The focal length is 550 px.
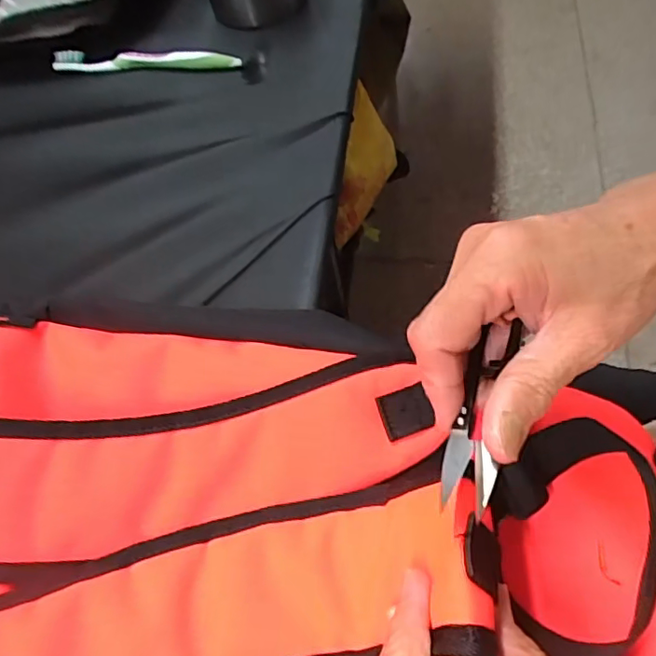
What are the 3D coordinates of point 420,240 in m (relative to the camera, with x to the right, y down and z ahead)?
(0.228, -0.214, 1.356)

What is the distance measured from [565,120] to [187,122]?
3.953 ft

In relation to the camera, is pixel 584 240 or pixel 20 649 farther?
pixel 20 649

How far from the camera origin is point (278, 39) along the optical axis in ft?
1.750

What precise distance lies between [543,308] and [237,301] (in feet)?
0.747

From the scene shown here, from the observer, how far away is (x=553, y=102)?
1.373m

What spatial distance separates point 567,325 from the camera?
20.9cm

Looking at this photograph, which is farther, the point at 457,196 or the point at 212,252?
the point at 457,196

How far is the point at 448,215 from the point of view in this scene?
1.386 meters

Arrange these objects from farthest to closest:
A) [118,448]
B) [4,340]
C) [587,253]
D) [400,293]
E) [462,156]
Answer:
[462,156] > [400,293] > [4,340] > [118,448] > [587,253]

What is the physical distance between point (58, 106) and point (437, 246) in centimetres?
99.4

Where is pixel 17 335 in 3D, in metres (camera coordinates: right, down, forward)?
(-0.189, 0.005, 0.335)

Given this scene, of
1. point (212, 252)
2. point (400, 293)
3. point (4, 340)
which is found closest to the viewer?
point (4, 340)

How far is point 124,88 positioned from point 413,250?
93.2 centimetres

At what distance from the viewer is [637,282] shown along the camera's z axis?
0.685 ft

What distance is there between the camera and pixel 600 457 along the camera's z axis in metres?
0.276

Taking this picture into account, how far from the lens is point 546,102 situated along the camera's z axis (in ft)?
4.496

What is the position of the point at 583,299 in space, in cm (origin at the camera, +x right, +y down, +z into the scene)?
(9.6, -1.1, 20.7)

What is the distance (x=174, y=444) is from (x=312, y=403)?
7.7 centimetres

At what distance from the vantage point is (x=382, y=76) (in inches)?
43.92

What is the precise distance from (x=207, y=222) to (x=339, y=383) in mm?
192

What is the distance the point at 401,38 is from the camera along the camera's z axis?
1017 millimetres

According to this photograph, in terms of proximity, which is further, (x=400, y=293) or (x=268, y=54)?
(x=400, y=293)
